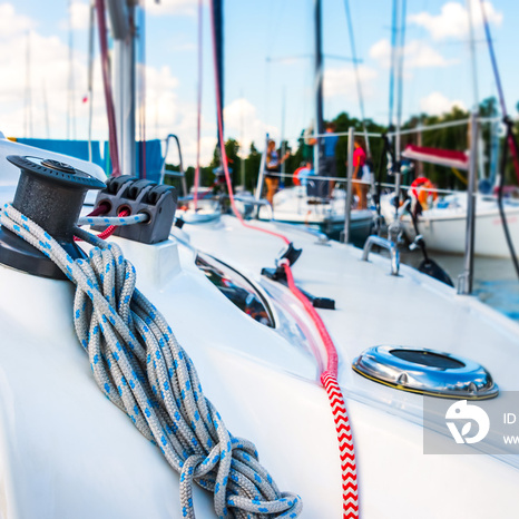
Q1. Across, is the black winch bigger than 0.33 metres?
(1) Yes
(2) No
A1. 2

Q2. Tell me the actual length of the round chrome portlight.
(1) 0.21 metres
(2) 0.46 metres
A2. 1

